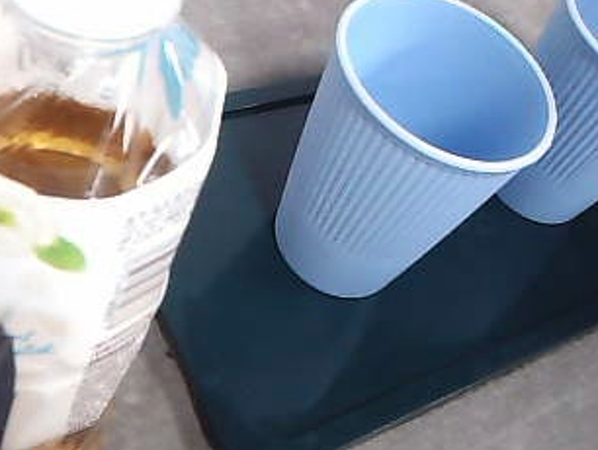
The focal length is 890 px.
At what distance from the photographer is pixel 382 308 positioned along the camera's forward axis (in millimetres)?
373

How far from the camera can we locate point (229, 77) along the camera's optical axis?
0.43 metres

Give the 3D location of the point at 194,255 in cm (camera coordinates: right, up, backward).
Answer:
(-4.2, -1.2, -35.9)

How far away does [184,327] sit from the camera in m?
0.34

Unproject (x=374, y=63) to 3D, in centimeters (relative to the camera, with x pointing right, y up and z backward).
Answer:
(2.9, 6.3, -34.0)

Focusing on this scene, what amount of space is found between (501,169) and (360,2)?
78 mm

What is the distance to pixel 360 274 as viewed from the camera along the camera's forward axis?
351 mm

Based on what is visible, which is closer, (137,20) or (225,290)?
(137,20)

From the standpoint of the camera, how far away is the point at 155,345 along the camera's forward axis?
13.29 inches

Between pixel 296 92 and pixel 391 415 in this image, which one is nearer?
pixel 391 415

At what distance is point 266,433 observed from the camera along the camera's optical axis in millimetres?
327

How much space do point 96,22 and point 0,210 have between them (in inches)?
1.55

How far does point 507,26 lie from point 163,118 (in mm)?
395

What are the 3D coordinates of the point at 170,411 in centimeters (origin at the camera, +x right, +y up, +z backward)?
(-4.5, -6.6, -32.6)

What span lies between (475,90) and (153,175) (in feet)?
0.67

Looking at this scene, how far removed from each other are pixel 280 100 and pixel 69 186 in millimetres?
268

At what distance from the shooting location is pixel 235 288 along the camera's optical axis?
1.170ft

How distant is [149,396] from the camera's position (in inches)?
12.86

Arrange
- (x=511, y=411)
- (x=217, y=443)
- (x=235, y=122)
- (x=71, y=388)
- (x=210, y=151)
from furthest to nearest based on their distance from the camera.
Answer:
(x=235, y=122), (x=511, y=411), (x=217, y=443), (x=71, y=388), (x=210, y=151)

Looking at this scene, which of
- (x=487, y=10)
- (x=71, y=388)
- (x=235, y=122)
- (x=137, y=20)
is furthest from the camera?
(x=487, y=10)

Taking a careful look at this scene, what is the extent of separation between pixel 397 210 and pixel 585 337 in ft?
0.47

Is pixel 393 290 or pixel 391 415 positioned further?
pixel 393 290

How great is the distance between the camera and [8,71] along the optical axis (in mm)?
160
